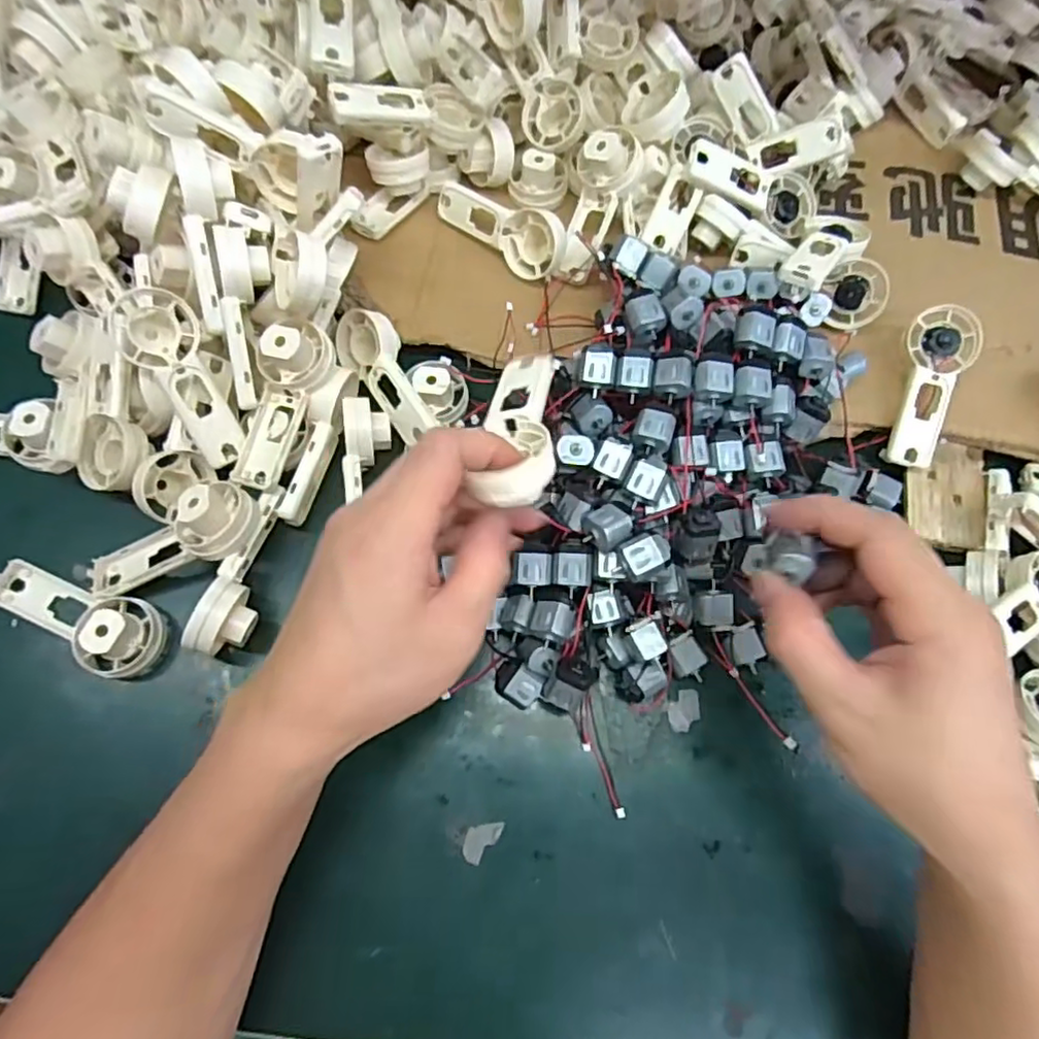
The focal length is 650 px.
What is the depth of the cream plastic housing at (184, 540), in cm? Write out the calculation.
Opposite edges: (100, 597), (241, 487)
Physical size ≈ 9.3 cm
Size in the image = √((241 - 100)² + (597 - 487)²) = 179 px
Depth = focal length × physical size / size in the image = 650 × 9.3 / 179 = 33.8 cm
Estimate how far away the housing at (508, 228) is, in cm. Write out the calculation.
Opposite edges: (437, 213), (564, 252)
Physical size ≈ 8.3 cm
Size in the image = √((564 - 437)² + (252 - 213)²) = 133 px
Depth = focal length × physical size / size in the image = 650 × 8.3 / 133 = 40.6 cm
